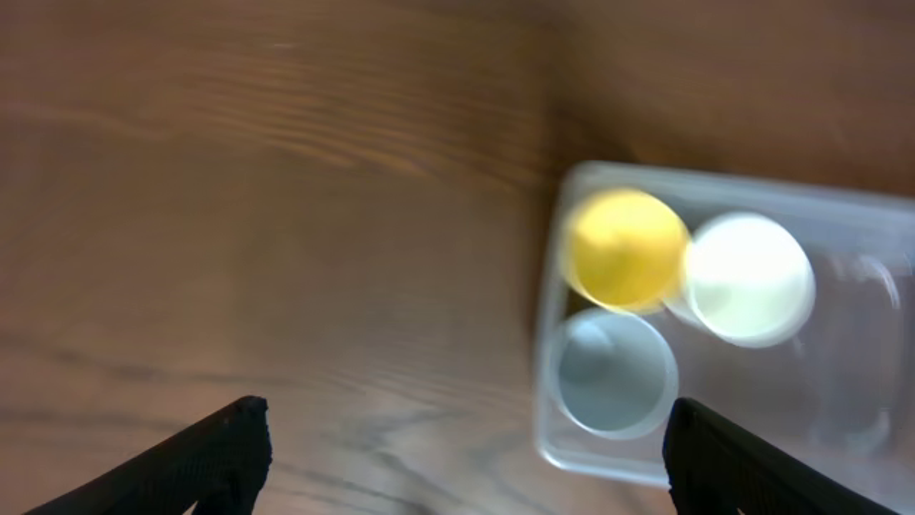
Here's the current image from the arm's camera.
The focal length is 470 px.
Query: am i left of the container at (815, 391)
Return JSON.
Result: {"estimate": true}
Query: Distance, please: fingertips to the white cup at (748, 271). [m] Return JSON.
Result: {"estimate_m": 0.261}
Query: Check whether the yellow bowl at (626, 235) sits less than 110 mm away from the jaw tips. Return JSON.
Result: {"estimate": false}
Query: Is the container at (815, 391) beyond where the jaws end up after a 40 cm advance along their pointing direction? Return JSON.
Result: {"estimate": false}
